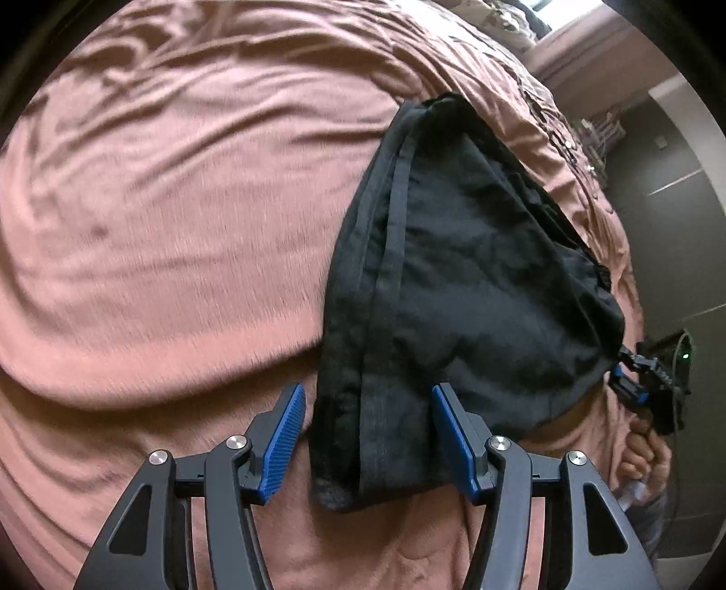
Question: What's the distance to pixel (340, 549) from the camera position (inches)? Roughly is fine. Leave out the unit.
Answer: 4

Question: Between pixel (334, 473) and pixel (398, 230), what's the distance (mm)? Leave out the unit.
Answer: 122

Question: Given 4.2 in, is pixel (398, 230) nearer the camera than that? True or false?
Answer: false

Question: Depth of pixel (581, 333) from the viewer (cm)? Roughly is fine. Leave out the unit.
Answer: 18

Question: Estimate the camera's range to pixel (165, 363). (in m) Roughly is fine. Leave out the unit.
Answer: 0.09

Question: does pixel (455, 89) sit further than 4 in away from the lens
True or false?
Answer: true

